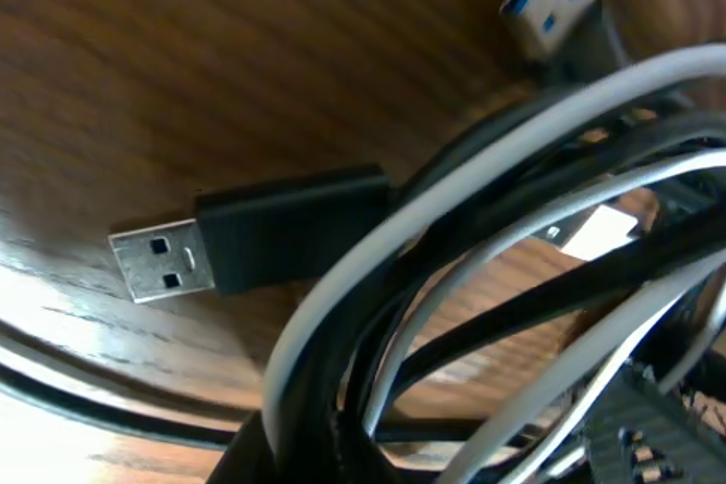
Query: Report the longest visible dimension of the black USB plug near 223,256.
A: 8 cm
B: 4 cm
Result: B
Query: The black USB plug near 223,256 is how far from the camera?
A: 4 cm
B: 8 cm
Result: B
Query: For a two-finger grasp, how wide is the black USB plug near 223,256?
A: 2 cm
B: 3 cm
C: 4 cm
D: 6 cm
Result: A
